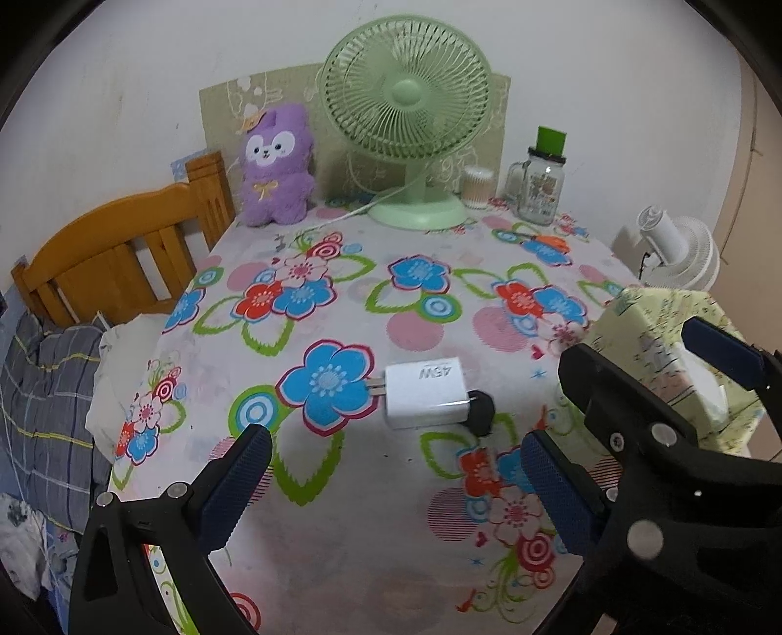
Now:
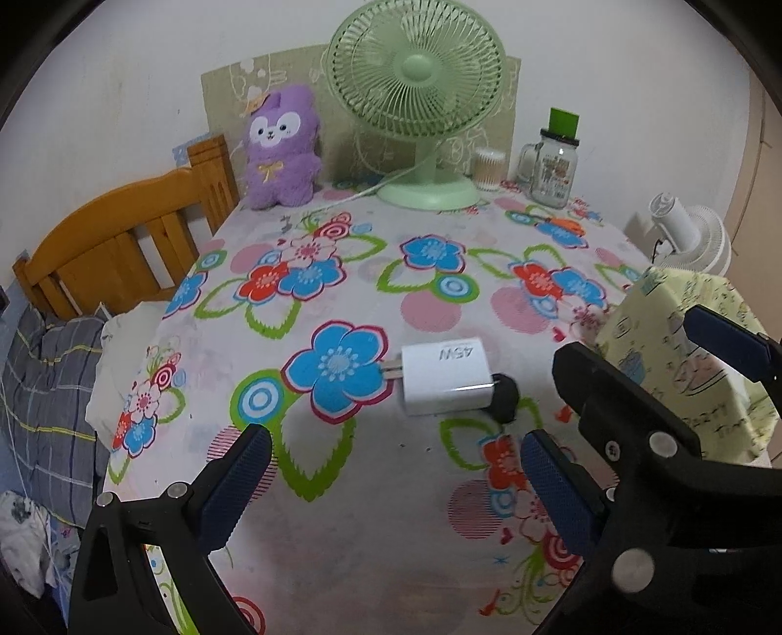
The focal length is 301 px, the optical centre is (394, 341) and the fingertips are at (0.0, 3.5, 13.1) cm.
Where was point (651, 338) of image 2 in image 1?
[623, 356]
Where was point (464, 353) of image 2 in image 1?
[443, 372]
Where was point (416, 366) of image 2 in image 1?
[399, 384]
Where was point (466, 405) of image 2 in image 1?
[445, 420]
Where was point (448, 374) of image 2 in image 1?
[428, 391]
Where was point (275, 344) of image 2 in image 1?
[270, 360]
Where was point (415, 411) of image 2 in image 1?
[398, 424]
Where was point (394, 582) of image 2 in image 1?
[378, 580]
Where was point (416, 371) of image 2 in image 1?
[399, 388]
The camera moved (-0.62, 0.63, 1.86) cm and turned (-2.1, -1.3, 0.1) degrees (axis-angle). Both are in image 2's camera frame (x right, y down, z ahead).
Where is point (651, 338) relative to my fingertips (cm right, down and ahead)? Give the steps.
In image 1: (623, 356)
Lens distortion: too large to triangulate
Depth ≈ 15.6 cm
Right of the camera ≈ 18.3 cm
Down from the camera ≈ -0.2 cm
Offset = (right, down, depth) − fingertips = (18.3, -0.2, 15.6) − (0.0, 3.5, 13.1) = (18.3, -3.7, 2.5) cm
Between the fingers? no
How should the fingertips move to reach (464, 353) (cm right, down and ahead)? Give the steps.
In image 1: (443, 372)
Lens distortion: too large to triangulate
Depth ≈ 19.3 cm
Right of the camera = (x − centre x) × depth / focal length = (464 − 394) × 19.3 / 301 = 4.5 cm
Down from the camera = (y − centre y) × depth / focal length = (353 − 341) × 19.3 / 301 = 0.8 cm
Offset = (right, down, depth) − fingertips = (4.5, 0.8, 19.3) − (0.0, 3.5, 13.1) = (4.5, -2.7, 6.2) cm
Between the fingers? no
